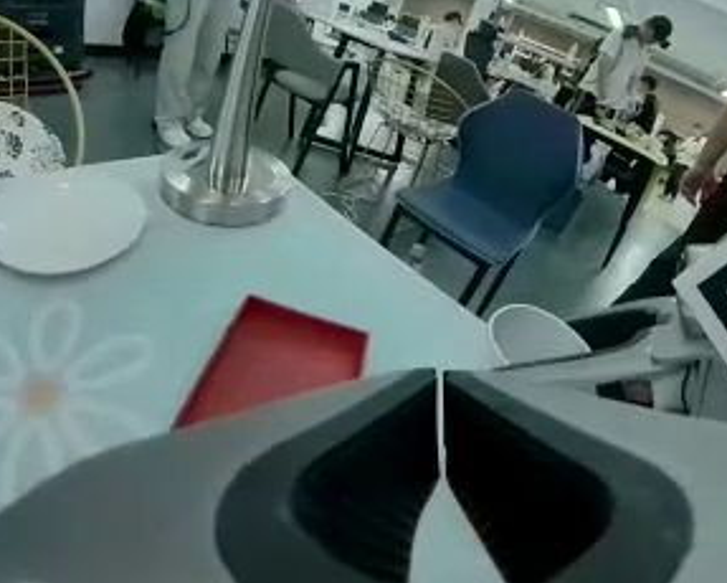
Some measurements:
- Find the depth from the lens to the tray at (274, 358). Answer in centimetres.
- approximately 29.5 cm
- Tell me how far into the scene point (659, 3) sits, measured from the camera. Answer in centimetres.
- approximately 228.2 cm
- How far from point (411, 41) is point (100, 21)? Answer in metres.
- approximately 2.128 m
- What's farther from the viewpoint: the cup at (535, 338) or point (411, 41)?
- point (411, 41)
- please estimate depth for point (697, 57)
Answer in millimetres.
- approximately 2361 mm
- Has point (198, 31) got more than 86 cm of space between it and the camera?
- yes
